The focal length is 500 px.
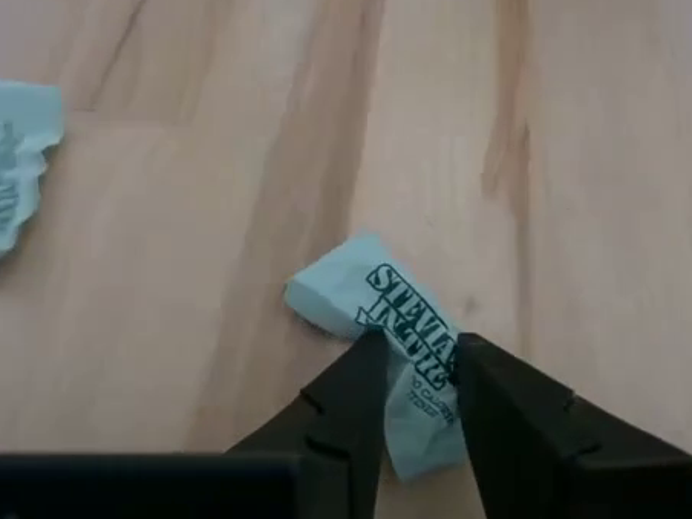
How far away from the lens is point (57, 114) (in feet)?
0.41

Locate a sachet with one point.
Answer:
(394, 352)

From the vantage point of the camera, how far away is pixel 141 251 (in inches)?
4.48

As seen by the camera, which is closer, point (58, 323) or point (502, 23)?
point (58, 323)

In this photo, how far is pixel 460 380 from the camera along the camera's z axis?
99mm

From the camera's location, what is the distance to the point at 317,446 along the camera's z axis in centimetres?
5.9

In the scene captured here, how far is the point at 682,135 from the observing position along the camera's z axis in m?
0.14

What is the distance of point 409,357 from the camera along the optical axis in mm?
102

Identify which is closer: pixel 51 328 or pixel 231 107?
pixel 51 328

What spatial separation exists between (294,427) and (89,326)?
0.209 ft

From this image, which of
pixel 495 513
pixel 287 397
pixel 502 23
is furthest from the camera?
pixel 502 23

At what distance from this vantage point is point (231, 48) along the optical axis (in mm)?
140

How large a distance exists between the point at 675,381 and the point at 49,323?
5.54 inches

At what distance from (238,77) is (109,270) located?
6.2 cm

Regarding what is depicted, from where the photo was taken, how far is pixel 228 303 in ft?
0.36

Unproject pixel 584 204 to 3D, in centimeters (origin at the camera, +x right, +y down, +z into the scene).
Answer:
(6.4, -1.5, 12.9)

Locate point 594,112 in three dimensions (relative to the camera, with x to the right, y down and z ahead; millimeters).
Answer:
(74, -43, 143)

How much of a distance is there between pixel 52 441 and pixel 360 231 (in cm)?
7.7
